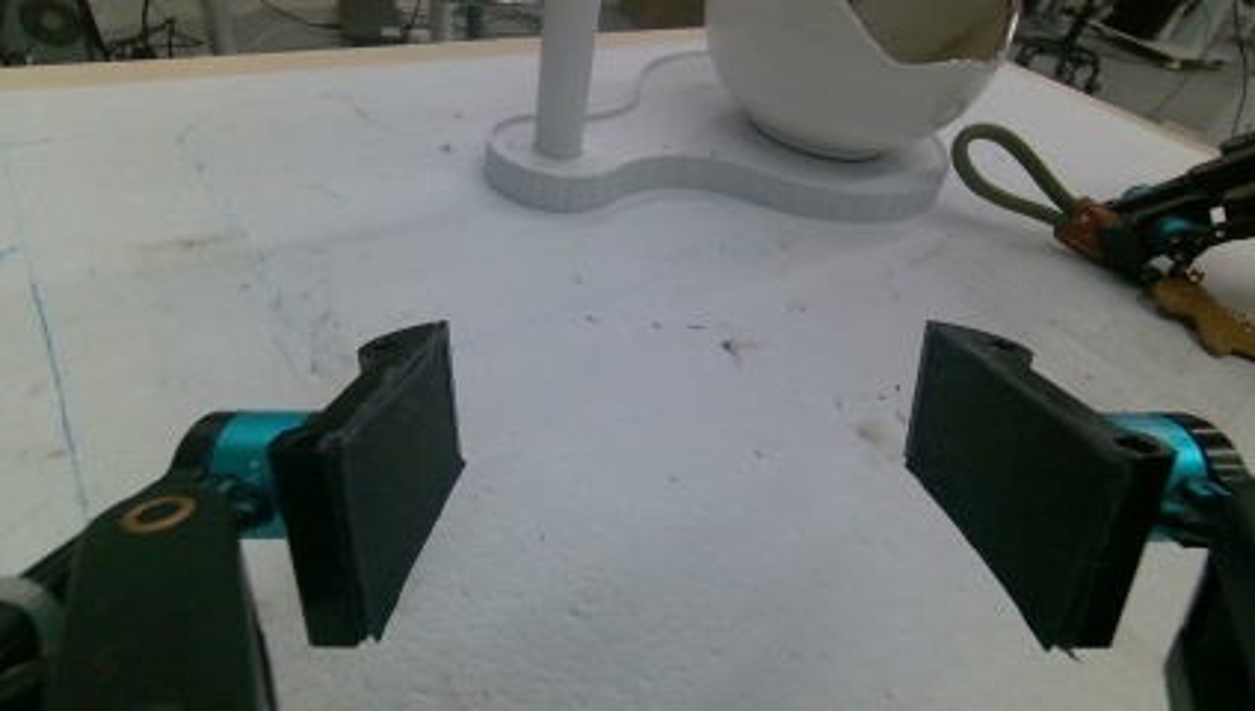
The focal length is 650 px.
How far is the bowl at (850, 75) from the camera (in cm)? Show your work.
Physical size ≈ 11.4 cm
Opposite edges: (720, 79), (990, 79)
Size in pixels = 990 − 720 = 270 px
Depth = focal length × physical size / size in pixels = 650 × 11.4 / 270 = 27.4 cm
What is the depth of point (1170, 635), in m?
0.163
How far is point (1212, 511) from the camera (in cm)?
6.9
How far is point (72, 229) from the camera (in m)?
0.204
